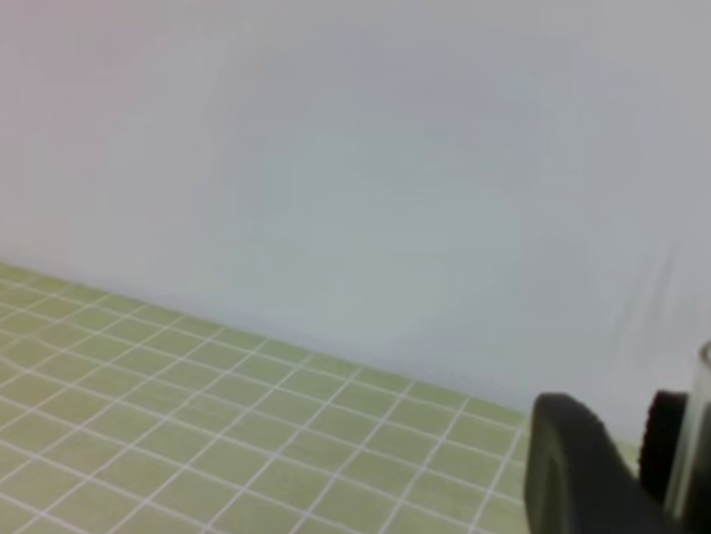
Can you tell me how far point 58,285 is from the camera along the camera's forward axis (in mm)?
751

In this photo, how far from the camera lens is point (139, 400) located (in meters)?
0.565

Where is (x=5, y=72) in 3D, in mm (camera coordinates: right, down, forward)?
(-327, -182, 704)

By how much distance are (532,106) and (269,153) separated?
0.214 metres

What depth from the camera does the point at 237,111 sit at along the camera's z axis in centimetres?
61.4

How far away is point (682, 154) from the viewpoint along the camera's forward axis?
0.492 metres

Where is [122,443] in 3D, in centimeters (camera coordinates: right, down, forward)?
(-16.2, 12.2, 51.3)

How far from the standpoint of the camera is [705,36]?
18.18 inches

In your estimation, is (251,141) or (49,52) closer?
(251,141)

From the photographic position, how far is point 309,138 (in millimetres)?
595

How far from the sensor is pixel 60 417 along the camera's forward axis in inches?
21.19

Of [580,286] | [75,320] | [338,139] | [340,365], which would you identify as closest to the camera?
[580,286]

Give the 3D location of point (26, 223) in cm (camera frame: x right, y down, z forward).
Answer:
(-33.7, -4.4, 76.4)

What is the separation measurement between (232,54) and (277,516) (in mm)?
354

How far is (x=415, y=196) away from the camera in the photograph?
57.4 centimetres

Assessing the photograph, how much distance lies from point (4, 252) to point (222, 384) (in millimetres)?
352

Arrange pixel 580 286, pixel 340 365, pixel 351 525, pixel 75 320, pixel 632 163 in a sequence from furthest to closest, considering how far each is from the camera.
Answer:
pixel 75 320 > pixel 340 365 > pixel 580 286 > pixel 632 163 > pixel 351 525

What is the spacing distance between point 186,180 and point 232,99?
9.1 centimetres

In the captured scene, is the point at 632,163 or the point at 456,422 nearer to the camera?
the point at 632,163

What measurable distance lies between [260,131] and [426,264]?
17.3 cm

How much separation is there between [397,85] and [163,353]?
11.58 inches

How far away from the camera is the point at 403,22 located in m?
0.533

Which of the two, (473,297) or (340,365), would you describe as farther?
(340,365)
